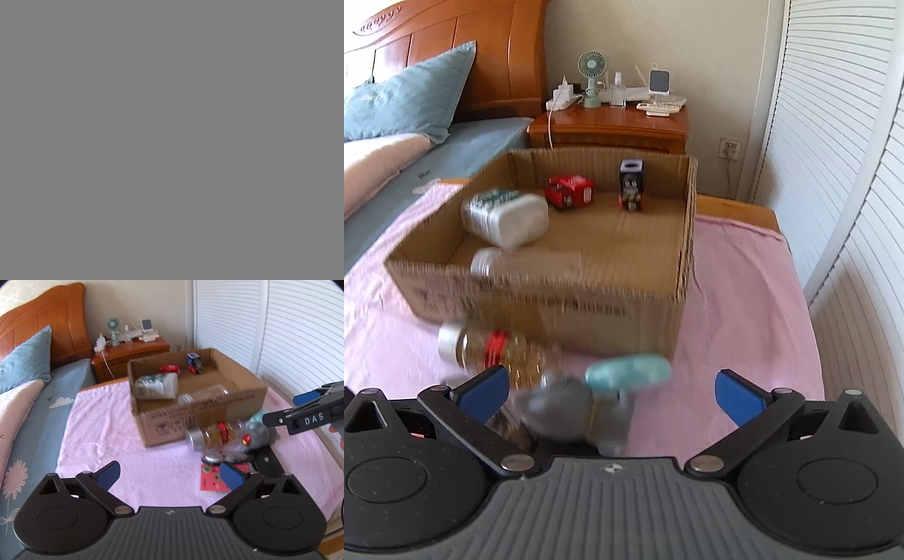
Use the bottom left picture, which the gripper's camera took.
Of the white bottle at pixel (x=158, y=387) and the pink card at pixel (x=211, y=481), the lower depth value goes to the pink card.
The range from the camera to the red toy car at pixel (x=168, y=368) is 398 mm.
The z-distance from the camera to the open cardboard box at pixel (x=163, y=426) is 247 mm.
